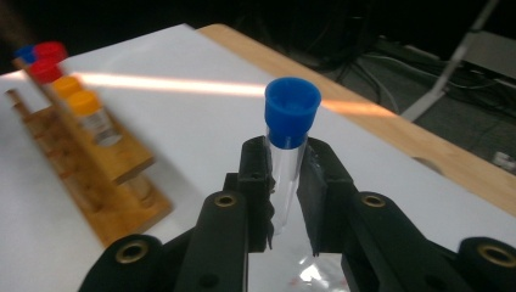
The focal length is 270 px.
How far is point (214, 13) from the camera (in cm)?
148.4
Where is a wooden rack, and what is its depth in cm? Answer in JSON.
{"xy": [122, 205], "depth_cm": 25.9}
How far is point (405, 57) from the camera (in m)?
1.82
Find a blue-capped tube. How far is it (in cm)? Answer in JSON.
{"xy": [292, 95], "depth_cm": 6.7}
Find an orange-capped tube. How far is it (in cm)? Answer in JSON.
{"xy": [84, 105], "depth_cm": 19.3}
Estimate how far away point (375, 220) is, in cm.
6.2
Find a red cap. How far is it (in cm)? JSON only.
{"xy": [45, 69], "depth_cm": 20.8}
